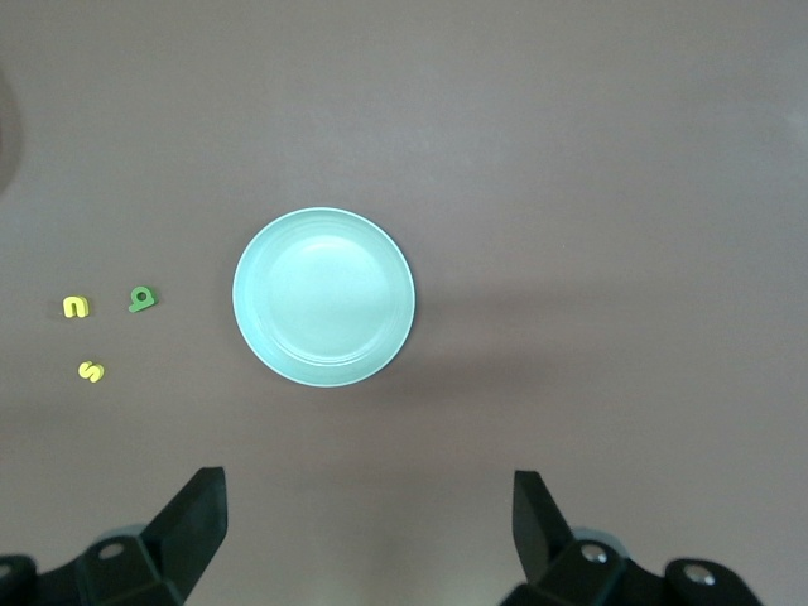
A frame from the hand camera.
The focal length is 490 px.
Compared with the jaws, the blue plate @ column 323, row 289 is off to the left.
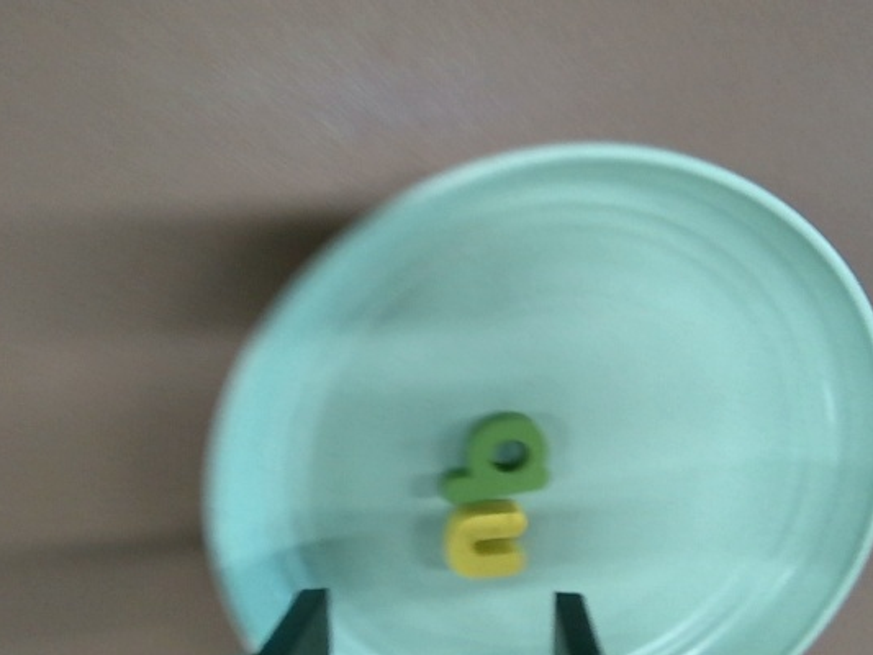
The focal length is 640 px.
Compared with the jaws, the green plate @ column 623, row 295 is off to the right.
